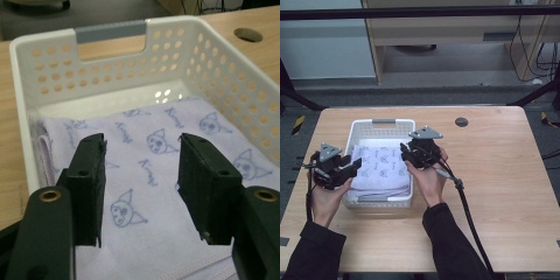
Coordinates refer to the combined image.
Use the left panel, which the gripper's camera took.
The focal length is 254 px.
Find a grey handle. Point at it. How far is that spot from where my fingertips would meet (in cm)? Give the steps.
Where the fingertips would meet: at (138, 156), depth ~ 11.4 cm
Grey handle: at (112, 30), depth ~ 26.7 cm
Ahead = object depth - fingertip depth = 26.7 - 11.4 = 15.3 cm
Right of the fingertips ~ -1.4 cm
Down from the fingertips ~ -12.3 cm
Distance = sqrt(ahead**2 + right**2 + down**2) = sqrt(15.3**2 + (-1.4)**2 + (-12.3)**2) = 19.7 cm
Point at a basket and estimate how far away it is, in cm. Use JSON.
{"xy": [230, 88], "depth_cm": 25.8}
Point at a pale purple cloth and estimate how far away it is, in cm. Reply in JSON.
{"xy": [161, 175], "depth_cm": 21.4}
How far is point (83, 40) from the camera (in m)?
0.26
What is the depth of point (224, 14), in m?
0.48
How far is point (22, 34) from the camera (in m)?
1.49
